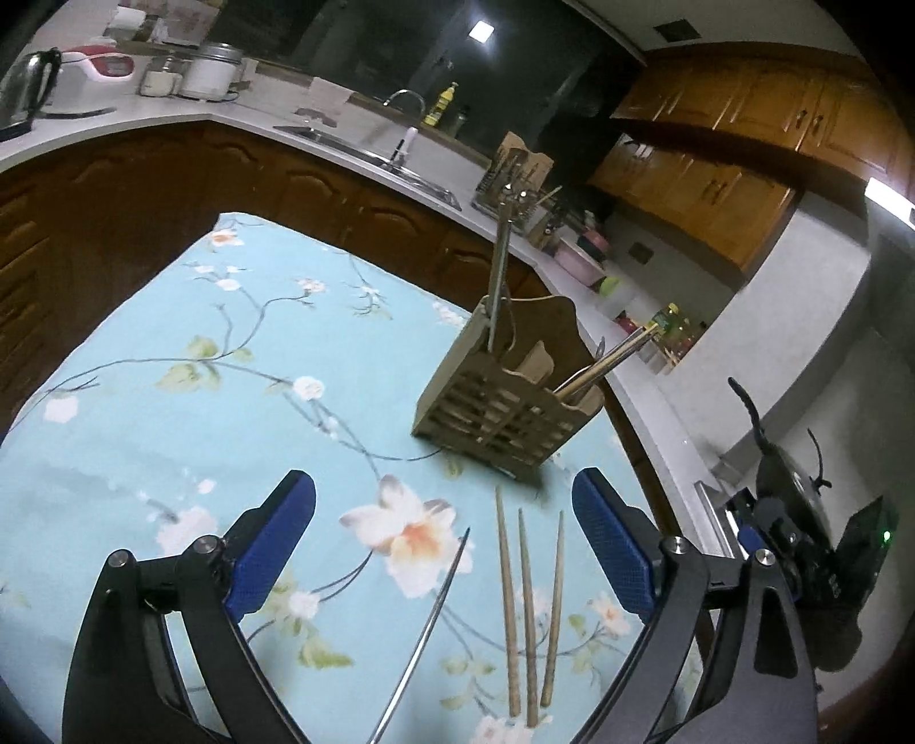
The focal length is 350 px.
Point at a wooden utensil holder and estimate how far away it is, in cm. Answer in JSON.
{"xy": [478, 406], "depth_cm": 32.7}
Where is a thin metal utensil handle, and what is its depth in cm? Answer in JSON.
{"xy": [440, 600], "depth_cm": 23.0}
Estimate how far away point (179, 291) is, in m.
0.300
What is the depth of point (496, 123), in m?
1.488
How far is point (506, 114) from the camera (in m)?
1.458
